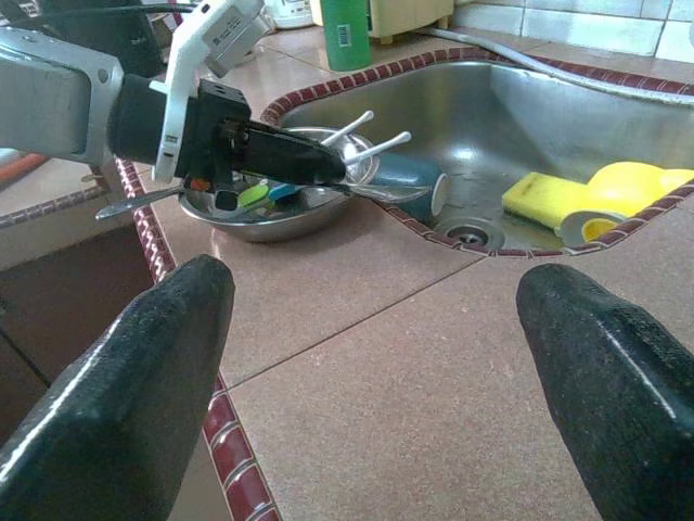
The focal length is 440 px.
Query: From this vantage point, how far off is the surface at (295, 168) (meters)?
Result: 0.280 meters.
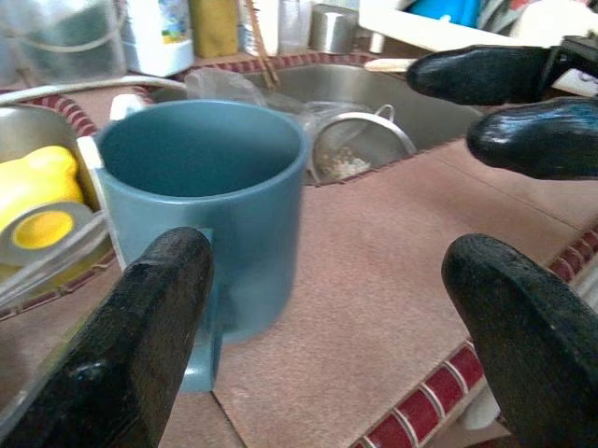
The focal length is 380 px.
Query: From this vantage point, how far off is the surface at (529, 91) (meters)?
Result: 0.201 meters.
